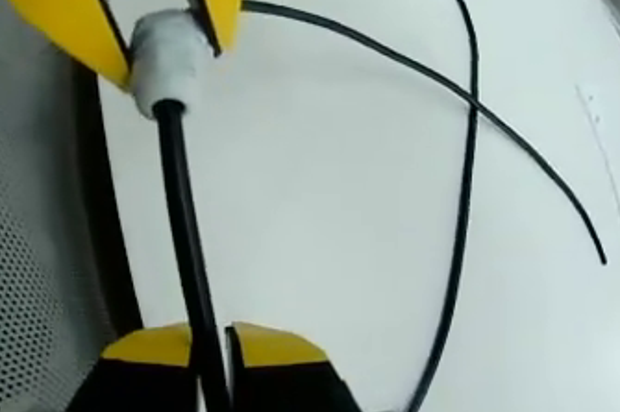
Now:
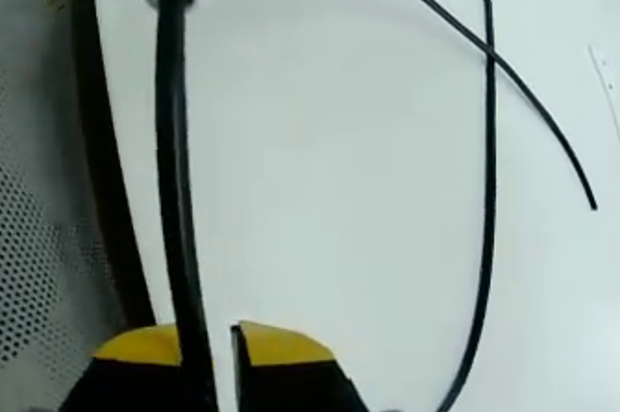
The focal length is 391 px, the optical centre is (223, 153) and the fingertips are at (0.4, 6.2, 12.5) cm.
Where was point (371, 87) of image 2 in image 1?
[356, 145]
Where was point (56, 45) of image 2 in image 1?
[54, 93]
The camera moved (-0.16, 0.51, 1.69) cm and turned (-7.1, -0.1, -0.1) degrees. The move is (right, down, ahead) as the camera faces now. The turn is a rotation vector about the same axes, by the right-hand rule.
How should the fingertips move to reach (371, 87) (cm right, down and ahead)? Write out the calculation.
Match in image 1: (356, 145)
Lens distortion: too large to triangulate
Estimated depth ≈ 21.7 cm
Right of the camera ≈ 8.7 cm
Down from the camera ≈ -3.9 cm
Offset = (right, down, depth) - fingertips = (8.7, -3.9, 21.7) - (0.4, 6.2, 12.5) = (8.3, -10.1, 9.2) cm
Between the fingers? no
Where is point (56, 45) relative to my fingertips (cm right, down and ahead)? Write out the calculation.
Match in image 1: (54, 93)
Lens distortion: too large to triangulate
Estimated depth ≈ 19.4 cm
Right of the camera ≈ -9.1 cm
Down from the camera ≈ -5.9 cm
Offset = (right, down, depth) - fingertips = (-9.1, -5.9, 19.4) - (0.4, 6.2, 12.5) = (-9.5, -12.1, 6.9) cm
Between the fingers? no
